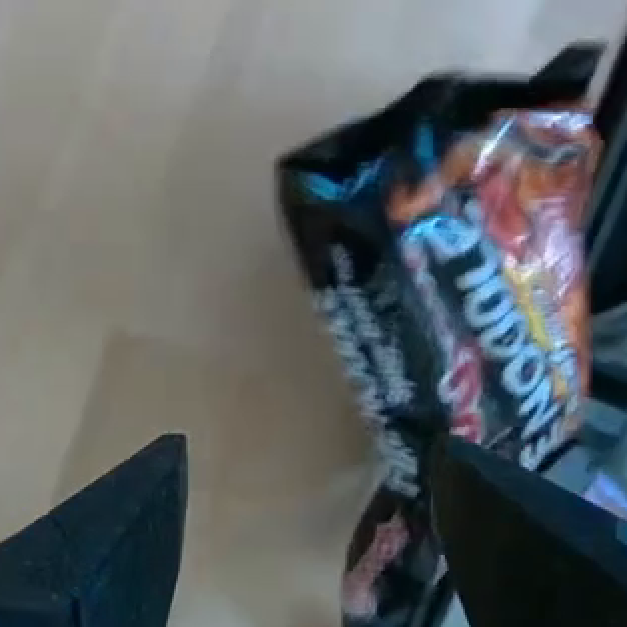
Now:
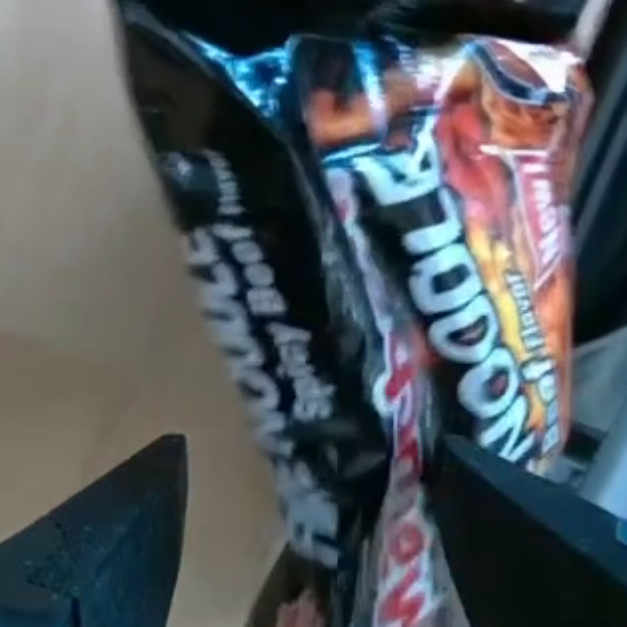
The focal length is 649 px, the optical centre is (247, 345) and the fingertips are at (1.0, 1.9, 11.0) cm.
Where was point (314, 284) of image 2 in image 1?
[399, 321]
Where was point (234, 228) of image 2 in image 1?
[348, 287]
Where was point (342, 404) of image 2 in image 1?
[420, 394]
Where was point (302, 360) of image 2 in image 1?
[393, 366]
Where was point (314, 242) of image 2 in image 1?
[399, 293]
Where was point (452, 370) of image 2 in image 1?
[496, 365]
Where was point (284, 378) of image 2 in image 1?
[381, 377]
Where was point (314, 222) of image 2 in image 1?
[398, 280]
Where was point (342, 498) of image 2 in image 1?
[420, 453]
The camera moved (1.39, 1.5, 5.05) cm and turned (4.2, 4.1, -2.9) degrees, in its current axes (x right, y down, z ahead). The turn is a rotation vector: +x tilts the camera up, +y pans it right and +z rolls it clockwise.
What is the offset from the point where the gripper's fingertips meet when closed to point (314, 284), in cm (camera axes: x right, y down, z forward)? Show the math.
In image 1: (399, 321)
Lens distortion: small
Corrected for the turn = (399, 321) rotated by (-4.2, -4.1, 2.9) degrees = (351, 375)
Disparity in y = 375 - 284 = 91 px
Pixels from centre = 375 - 345 = 30 px
Depth = (focal length * move down - pixels from centre * move ahead) / disparity = (649 * 1.5 - 30 * 5.05) / 91 = (973.5 - 151.5) / 91 = 822 / 91 = 9.0 cm
Right of the camera = (x - centre x) * depth / focal length = (314 - 247) * 9.0 / 649 = 0.9 cm
Down from the camera = (y - centre y) * depth / focal length = (284 - 345) * 9.0 / 649 = -0.8 cm
Offset = (right, down, depth) - fingertips = (0.9, -0.8, 9.0) - (1.0, 1.9, 11.0) = (-0.1, -2.7, -2.0) cm
Is that point where the fingertips would close? no
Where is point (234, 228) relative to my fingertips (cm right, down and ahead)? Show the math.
In image 1: (348, 287)
Lens distortion: small
Corrected for the turn = (348, 287) rotated by (-4.2, -4.1, 2.9) degrees = (302, 339)
Disparity in y = 339 - 228 = 111 px
Pixels from centre = 339 - 345 = -6 px
Depth = (focal length * move down - pixels from centre * move ahead) / disparity = (649 * 1.5 - (-6) * 5.05) / 111 = (973.5 - (-30.3)) / 111 = 1003.8 / 111 = 9.0 cm
Right of the camera = (x - centre x) * depth / focal length = (234 - 247) * 9.0 / 649 = -0.2 cm
Down from the camera = (y - centre y) * depth / focal length = (228 - 345) * 9.0 / 649 = -1.6 cm
Offset = (right, down, depth) - fingertips = (-0.2, -1.6, 9.0) - (1.0, 1.9, 11.0) = (-1.2, -3.5, -2.0) cm
Is that point where the fingertips would close? no
